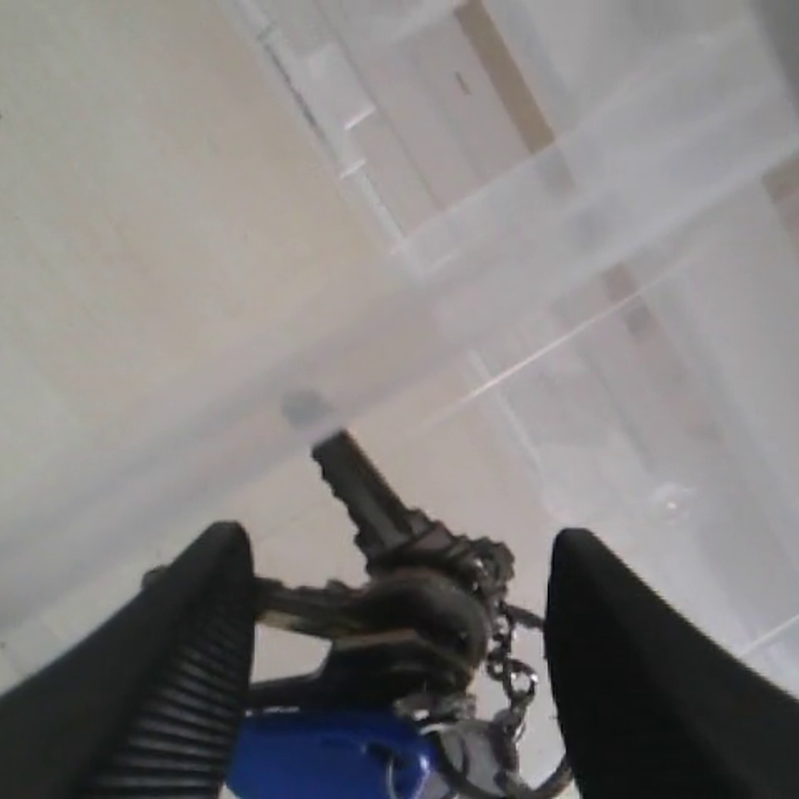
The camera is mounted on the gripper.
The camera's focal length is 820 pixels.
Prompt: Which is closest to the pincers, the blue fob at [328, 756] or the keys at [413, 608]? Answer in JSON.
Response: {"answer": "keys"}

